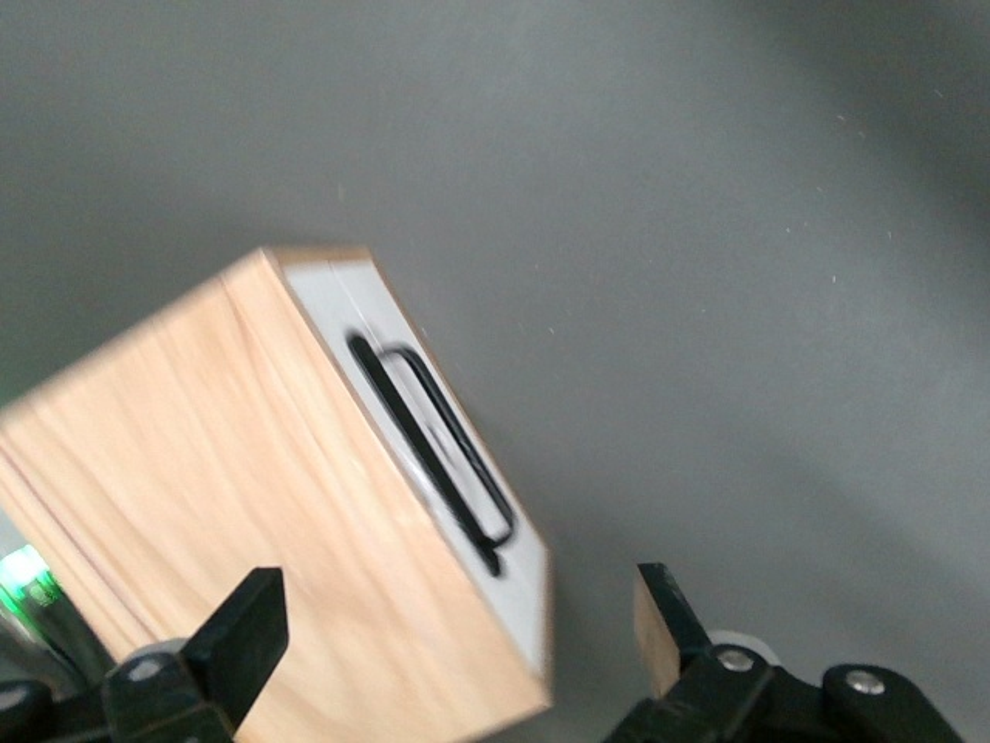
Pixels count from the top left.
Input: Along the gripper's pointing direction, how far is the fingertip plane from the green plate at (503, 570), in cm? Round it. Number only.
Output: not visible
Input: Point to the box, then give the depth in cm.
Output: (201, 511), 39 centimetres
